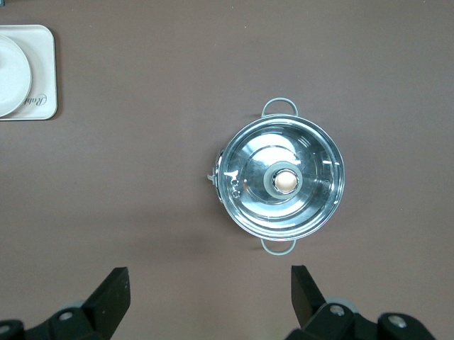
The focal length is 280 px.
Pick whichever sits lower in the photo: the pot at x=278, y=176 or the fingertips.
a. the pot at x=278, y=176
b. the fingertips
b

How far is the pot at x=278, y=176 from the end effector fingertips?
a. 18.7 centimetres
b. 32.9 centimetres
b

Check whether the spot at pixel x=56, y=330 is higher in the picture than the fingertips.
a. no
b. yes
a

